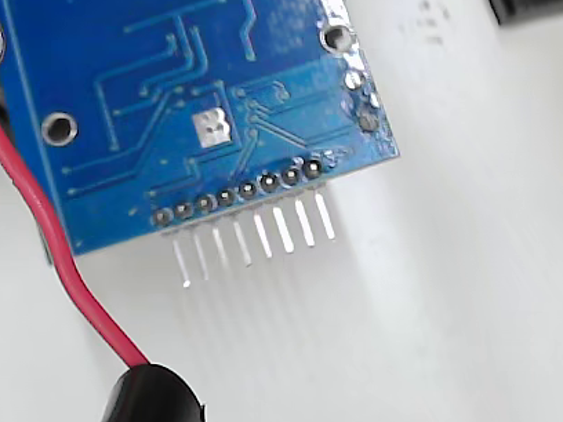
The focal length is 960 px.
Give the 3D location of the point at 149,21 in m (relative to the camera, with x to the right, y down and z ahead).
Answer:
(-0.030, -0.044, 0.215)

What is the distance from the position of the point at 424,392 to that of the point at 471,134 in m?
0.084

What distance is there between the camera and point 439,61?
0.306 m

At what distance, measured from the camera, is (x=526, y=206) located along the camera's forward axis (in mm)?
300

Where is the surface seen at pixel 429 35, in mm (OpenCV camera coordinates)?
(49, -58, 307)

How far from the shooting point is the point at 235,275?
0.995 ft

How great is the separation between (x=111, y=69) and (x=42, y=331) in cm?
12.0

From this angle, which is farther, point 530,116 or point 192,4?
point 530,116

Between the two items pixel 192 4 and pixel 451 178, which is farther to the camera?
pixel 451 178

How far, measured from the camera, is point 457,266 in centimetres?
29.9

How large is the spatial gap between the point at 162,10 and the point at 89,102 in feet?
0.090

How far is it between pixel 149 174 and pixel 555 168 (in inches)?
5.77

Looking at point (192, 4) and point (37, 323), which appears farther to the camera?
point (37, 323)

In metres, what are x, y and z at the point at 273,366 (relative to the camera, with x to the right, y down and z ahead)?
(-0.002, 0.049, 0.298)

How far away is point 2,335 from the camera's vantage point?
0.303 m

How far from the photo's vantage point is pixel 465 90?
30.5 centimetres

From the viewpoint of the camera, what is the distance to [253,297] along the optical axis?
0.989 feet

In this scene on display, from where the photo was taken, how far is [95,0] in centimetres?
21.5

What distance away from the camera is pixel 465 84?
0.305 meters

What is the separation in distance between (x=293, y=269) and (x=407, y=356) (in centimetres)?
4.6

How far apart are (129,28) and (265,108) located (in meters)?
0.037
